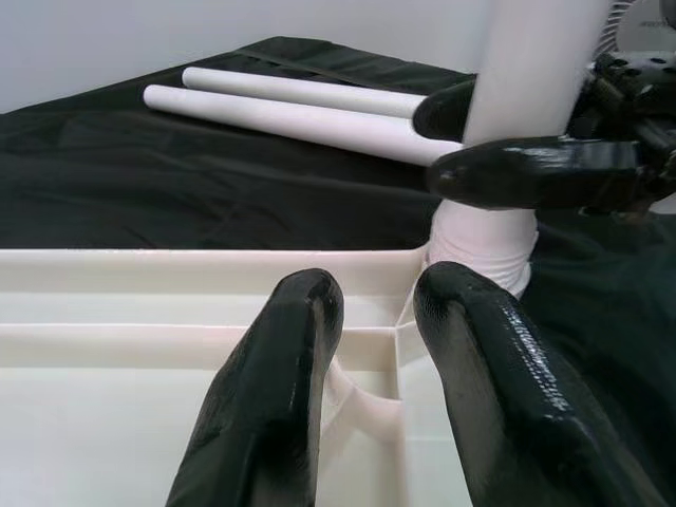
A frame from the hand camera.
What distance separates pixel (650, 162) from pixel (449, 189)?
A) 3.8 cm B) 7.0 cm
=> B) 7.0 cm
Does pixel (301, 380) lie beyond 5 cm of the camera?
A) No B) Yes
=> B) Yes
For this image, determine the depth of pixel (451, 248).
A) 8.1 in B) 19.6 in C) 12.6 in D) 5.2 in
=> A) 8.1 in
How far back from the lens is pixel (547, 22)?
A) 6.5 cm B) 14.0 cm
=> B) 14.0 cm
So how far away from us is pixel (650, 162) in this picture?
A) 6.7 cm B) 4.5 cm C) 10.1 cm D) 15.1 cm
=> D) 15.1 cm
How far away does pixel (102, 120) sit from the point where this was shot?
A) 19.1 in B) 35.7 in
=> A) 19.1 in
